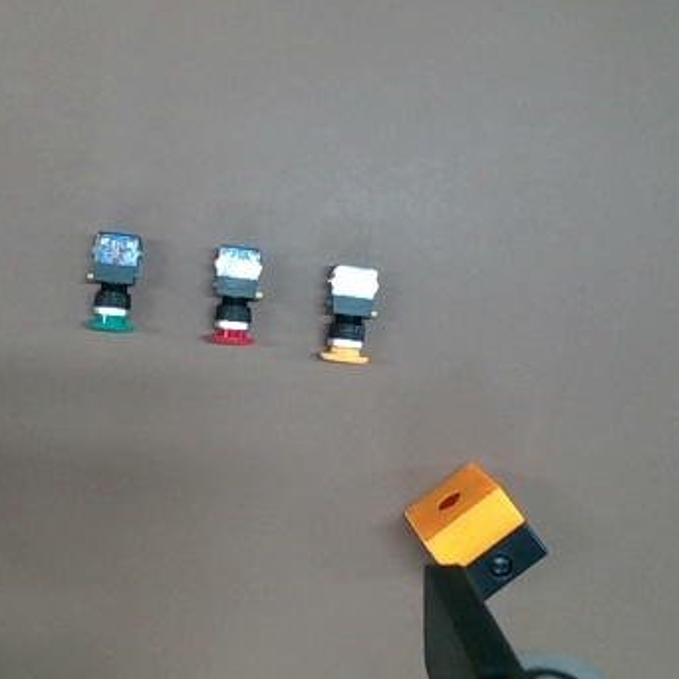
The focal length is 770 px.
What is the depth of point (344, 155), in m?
0.64
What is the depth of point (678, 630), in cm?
65.8
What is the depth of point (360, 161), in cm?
63.5
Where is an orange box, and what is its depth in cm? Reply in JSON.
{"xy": [467, 515], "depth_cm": 57.3}
